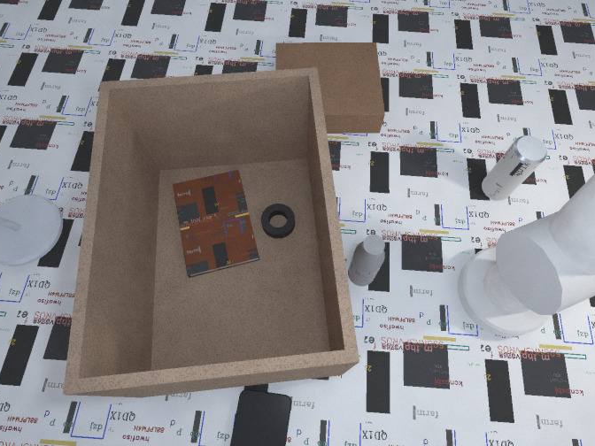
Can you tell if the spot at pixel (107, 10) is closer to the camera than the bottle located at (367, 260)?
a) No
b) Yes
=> a
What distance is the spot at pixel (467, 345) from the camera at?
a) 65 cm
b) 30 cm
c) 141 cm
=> a
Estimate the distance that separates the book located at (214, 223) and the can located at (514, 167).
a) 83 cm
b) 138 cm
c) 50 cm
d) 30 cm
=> c
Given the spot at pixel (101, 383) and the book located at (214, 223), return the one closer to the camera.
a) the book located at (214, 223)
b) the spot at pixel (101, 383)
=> b
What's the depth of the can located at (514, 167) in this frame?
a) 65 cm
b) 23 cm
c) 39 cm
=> a
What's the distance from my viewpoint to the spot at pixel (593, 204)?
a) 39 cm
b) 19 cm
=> a
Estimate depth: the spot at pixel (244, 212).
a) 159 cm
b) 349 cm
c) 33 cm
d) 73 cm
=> d
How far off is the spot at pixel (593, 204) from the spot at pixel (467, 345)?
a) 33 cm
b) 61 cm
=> a
